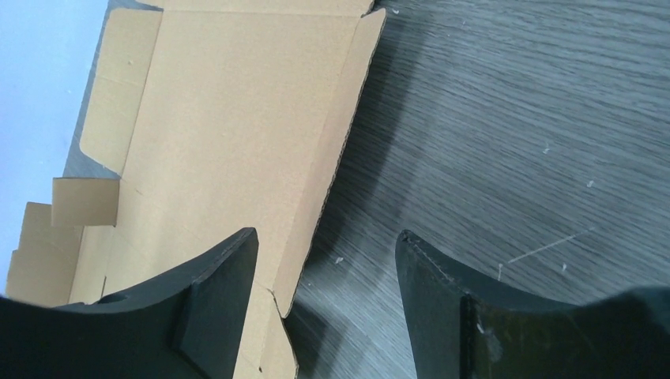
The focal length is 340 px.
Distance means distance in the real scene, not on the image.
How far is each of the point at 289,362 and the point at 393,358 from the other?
72 mm

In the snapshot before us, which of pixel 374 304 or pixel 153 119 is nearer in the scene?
pixel 374 304

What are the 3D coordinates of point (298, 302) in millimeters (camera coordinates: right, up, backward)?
(-21, -70, -218)

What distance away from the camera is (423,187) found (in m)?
0.173

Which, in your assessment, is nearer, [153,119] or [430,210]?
[430,210]

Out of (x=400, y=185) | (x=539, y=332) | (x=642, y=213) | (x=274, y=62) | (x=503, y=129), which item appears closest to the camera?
(x=539, y=332)

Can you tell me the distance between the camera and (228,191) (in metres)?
0.266

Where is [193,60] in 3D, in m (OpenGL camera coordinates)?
(-0.124, 0.121, -0.307)

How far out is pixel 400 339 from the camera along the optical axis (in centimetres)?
17.6

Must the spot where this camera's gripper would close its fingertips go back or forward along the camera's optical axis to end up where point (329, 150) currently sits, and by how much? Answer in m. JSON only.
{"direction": "forward", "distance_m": 0.045}

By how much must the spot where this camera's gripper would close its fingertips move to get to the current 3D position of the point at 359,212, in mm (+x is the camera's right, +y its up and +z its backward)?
(20, 7, -46)

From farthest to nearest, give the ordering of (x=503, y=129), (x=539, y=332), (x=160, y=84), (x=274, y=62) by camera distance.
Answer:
1. (x=160, y=84)
2. (x=274, y=62)
3. (x=503, y=129)
4. (x=539, y=332)

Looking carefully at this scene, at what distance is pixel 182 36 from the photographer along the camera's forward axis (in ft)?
1.051

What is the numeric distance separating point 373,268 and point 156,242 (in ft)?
0.780

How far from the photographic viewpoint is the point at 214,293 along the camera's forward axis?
0.095 metres

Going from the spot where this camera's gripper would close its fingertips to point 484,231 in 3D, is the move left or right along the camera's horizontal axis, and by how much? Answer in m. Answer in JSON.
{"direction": "right", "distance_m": 0.073}

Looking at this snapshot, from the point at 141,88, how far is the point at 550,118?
1.244ft

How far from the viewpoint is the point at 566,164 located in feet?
0.452

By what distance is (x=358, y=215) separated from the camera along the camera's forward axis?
195mm

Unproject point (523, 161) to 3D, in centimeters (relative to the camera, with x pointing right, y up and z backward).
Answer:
(8.4, 1.4, -14.7)

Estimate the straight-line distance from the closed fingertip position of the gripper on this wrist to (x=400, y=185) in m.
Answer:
0.055

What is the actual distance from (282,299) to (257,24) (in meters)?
0.199

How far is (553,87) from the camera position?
0.142 meters

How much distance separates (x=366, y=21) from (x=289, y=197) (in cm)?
11.5

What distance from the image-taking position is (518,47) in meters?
0.150

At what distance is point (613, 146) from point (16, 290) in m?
0.576
